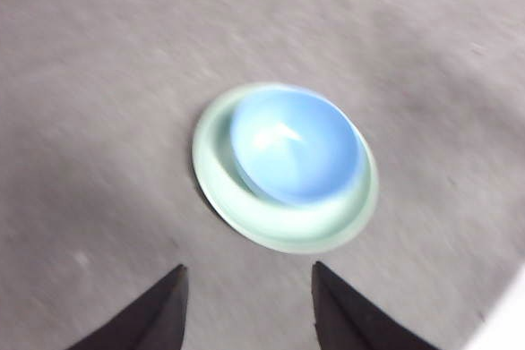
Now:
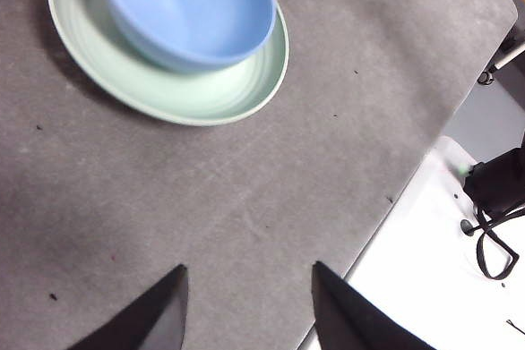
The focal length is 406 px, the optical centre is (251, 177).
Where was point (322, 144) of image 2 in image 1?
[411, 257]
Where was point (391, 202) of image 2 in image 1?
[482, 318]
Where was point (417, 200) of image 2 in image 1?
[511, 318]
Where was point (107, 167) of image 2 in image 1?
[222, 278]
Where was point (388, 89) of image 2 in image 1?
[485, 197]
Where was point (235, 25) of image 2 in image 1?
[333, 151]
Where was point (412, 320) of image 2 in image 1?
out of view
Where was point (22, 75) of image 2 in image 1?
[166, 201]
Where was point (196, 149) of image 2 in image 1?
[293, 262]
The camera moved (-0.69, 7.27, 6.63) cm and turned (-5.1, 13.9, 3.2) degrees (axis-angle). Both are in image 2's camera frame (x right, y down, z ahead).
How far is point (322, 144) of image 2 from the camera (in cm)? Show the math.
In image 1: (411, 257)
Lens distortion: small
Without the rotation = (411, 257) rotated by (5.1, -13.9, -3.2) degrees = (307, 210)
Disparity in y = 210 - 144 = 66 px
Pixels from centre = 210 - 177 = 33 px
Depth = (focal length * move down - pixels from centre * move ahead) / disparity = (406 * 7.27 - 33 * 6.63) / 66 = (2951.62 - 218.79) / 66 = 2732.83 / 66 = 41.4 cm
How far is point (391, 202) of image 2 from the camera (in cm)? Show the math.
In image 1: (482, 318)
Lens distortion: small
Without the rotation = (482, 318) rotated by (5.1, -13.9, -3.2) degrees = (367, 258)
Disparity in y = 258 - 202 = 56 px
Pixels from centre = 258 - 177 = 81 px
Depth = (focal length * move down - pixels from centre * move ahead) / disparity = (406 * 7.27 - 81 * 6.63) / 56 = (2951.62 - 537.03) / 56 = 2414.59 / 56 = 43.1 cm
